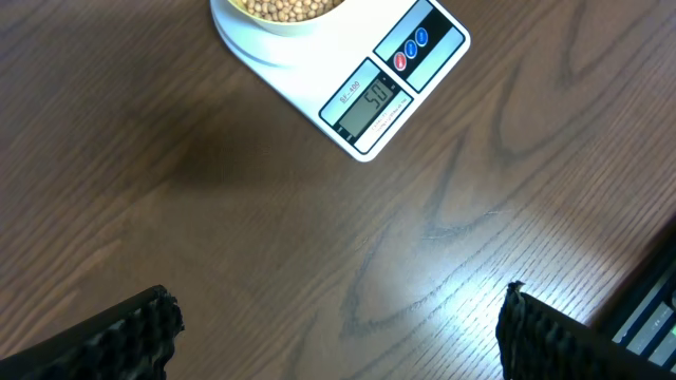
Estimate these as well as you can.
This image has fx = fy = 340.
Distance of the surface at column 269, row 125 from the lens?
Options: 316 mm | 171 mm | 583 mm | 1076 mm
316 mm
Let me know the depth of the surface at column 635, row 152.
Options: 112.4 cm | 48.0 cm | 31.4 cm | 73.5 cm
31.4 cm
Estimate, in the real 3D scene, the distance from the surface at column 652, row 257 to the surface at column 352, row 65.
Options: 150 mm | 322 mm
322 mm
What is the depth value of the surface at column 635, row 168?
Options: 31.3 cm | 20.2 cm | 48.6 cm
31.3 cm
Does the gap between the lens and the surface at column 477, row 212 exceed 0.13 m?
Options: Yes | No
Yes
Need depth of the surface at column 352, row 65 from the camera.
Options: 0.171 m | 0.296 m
0.296 m
